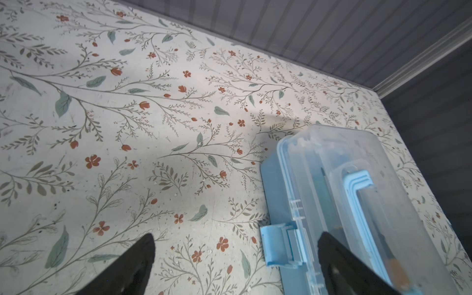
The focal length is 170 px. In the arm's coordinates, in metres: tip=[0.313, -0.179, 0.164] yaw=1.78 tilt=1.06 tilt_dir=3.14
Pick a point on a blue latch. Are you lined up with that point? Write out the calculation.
Blue latch: pixel (282, 245)
Going straight down, the gripper lands at: (193, 251)
Gap right in the image: about 0.106 m
Gap up in the image: about 0.006 m
Image right, in the arm's axes = (cos(yaw), sin(yaw)) = (cos(1.78), sin(1.78)) = (-0.208, 0.978)
Image up, in the arm's axes = (-sin(yaw), cos(yaw)) = (-0.978, -0.208)
Move = gap right * image right + gap up * image up = 0.106 * (-0.208, 0.978) + 0.006 * (-0.978, -0.208) = (-0.028, 0.102) m
New position = tip + move = (0.313, -0.179) + (-0.028, 0.102) = (0.285, -0.077) m
Length of the move = sqrt((-0.028)^2 + 0.102^2) = 0.106 m
Lined up (within 0.02 m)? 0.106 >= 0.02, so no
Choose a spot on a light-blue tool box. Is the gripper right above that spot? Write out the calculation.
Light-blue tool box: pixel (333, 187)
Going straight down, the gripper lands at: (193, 251)
Gap right in the image: about 0.132 m
Gap up in the image: about 0.056 m
Image right, in the arm's axes = (cos(yaw), sin(yaw)) = (cos(1.78), sin(1.78)) = (-0.208, 0.978)
Image up, in the arm's axes = (-sin(yaw), cos(yaw)) = (-0.978, -0.208)
Move = gap right * image right + gap up * image up = 0.132 * (-0.208, 0.978) + 0.056 * (-0.978, -0.208) = (-0.082, 0.117) m
New position = tip + move = (0.313, -0.179) + (-0.082, 0.117) = (0.231, -0.062) m
Length of the move = sqrt((-0.082)^2 + 0.117^2) = 0.143 m
Lined up (within 0.02 m)? 0.143 >= 0.02, so no
